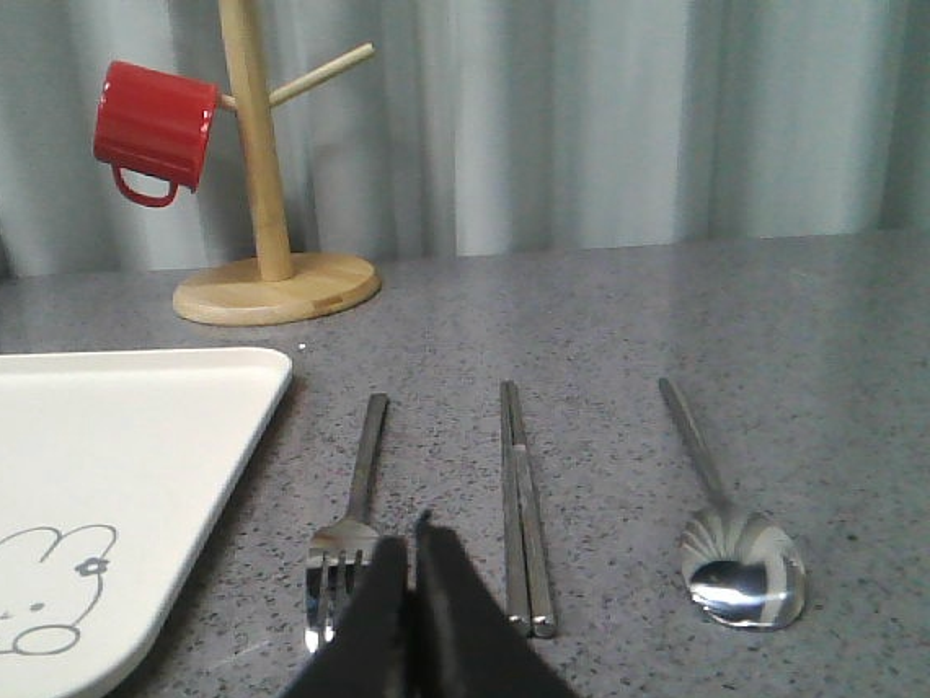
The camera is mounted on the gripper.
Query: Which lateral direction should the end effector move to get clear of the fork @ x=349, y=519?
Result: right
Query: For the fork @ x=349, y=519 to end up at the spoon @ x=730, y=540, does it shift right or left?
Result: right
